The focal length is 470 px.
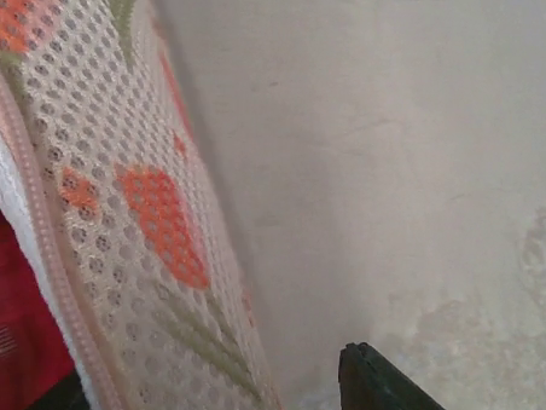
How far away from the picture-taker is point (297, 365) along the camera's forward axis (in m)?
0.24

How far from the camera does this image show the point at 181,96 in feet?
0.77

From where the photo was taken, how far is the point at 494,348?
32.0cm

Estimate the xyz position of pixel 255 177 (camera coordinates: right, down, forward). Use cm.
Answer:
(-1.0, -1.4, 24.8)

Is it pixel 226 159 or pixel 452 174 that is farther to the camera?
pixel 452 174

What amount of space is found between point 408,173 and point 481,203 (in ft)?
0.23

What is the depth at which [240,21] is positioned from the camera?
0.868 feet

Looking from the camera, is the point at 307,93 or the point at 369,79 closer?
the point at 307,93

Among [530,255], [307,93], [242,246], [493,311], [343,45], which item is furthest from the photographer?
[530,255]

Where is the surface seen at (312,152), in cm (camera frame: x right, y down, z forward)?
(2.2, -2.9, 27.2)

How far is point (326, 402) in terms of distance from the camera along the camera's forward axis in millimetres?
243

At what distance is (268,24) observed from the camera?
275 mm

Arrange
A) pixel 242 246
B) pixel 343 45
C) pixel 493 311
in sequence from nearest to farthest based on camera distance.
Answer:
1. pixel 242 246
2. pixel 343 45
3. pixel 493 311

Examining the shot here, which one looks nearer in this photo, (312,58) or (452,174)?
(312,58)

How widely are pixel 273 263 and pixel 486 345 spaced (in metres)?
0.17

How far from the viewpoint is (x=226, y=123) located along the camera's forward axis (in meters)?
0.24

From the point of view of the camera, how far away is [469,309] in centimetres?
31.5

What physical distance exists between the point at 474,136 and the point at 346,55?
122 millimetres

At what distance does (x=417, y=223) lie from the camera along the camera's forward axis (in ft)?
1.00

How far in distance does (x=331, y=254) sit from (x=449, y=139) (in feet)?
0.46

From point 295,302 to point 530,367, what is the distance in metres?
0.20

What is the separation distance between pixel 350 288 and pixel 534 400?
0.558ft

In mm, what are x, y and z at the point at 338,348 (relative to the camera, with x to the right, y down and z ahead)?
(34, 76, 254)
